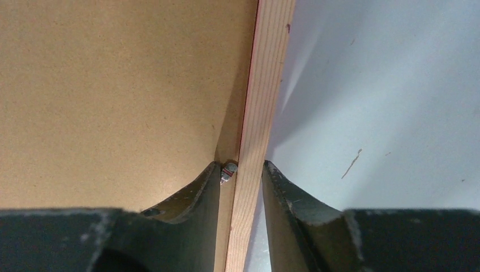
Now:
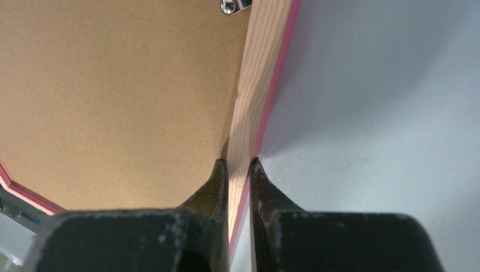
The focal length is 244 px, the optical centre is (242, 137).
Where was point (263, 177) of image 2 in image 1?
on the gripper
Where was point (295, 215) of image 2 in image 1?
on the gripper
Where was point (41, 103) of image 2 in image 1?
out of view
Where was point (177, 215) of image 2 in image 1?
on the gripper
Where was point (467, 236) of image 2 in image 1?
out of view
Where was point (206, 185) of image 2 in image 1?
on the gripper
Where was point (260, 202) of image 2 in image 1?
on the gripper
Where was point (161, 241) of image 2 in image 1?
on the gripper
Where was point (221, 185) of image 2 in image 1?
on the gripper
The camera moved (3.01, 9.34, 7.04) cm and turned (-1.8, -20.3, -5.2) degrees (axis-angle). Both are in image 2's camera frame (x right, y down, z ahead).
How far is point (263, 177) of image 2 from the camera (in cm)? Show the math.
In image 1: it moves with the camera, so can't triangulate
Depth ≈ 11.2 cm
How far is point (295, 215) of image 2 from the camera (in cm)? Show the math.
In image 1: it moves with the camera, so can't triangulate
Depth ≈ 3.4 cm
